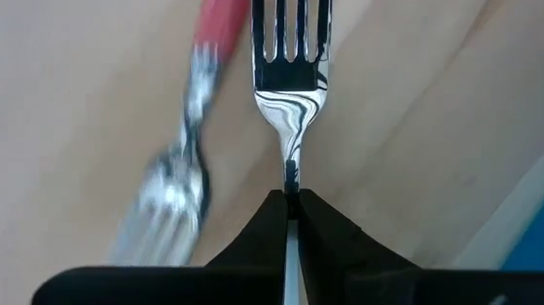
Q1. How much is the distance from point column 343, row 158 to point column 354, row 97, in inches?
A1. I'd say 0.9 in.

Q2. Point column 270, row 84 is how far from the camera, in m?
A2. Depth: 0.108 m.

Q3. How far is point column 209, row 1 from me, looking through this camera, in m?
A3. About 0.111 m from the camera.

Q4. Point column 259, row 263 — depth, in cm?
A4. Roughly 5.9 cm.

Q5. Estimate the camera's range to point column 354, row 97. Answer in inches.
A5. Roughly 4.6 in from the viewpoint.

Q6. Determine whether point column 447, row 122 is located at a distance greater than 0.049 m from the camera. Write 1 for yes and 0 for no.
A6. 1

